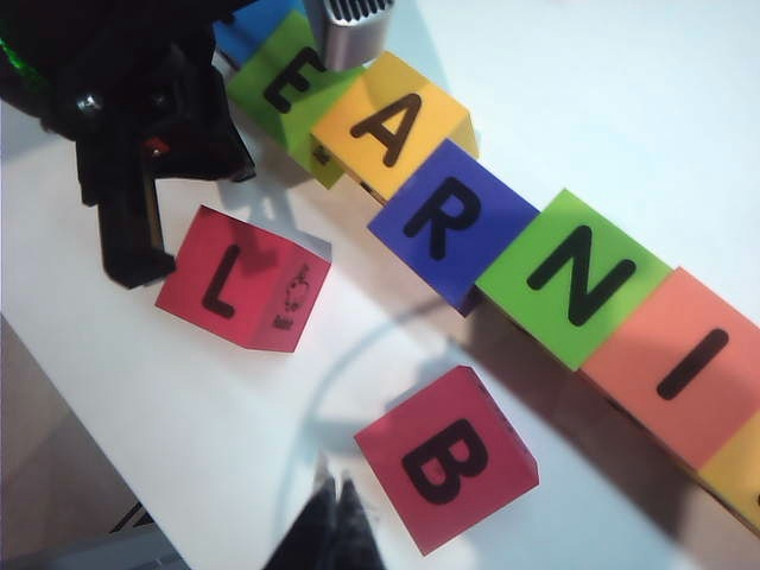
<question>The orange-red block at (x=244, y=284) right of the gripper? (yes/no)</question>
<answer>No.</answer>
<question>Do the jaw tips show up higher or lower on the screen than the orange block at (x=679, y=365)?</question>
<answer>In the 2D image, the jaw tips appear lower than the orange block at (x=679, y=365).</answer>
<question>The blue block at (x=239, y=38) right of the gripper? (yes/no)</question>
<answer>No.</answer>
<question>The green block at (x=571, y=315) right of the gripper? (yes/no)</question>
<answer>Yes.</answer>
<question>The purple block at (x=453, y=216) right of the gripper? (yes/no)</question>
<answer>Yes.</answer>
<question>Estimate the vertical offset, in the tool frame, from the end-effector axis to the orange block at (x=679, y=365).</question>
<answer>For the arm to point straight at the orange block at (x=679, y=365), its up/down shift in the tool frame is 4.2 centimetres down.</answer>
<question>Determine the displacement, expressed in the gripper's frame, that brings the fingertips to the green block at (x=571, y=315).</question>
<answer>Using the gripper's own axes, the move from the fingertips to the green block at (x=571, y=315) is 7.5 centimetres to the right, 3.3 centimetres down and 10.4 centimetres forward.</answer>
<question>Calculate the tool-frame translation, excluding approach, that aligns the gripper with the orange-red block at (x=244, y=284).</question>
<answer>Shift 5.6 centimetres to the left and 4.2 centimetres down.</answer>
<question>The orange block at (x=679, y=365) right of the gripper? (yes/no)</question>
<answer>Yes.</answer>
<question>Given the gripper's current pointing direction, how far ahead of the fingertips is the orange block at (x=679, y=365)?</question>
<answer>Something like 8.6 centimetres.</answer>
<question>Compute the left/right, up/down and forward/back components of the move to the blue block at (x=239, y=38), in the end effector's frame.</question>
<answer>In the end effector's own frame, reaching the blue block at (x=239, y=38) takes a move of 6.5 centimetres to the left, 4.6 centimetres up and 21.5 centimetres forward.</answer>
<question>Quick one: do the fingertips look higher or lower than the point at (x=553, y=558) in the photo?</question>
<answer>The fingertips are higher in the photo.</answer>
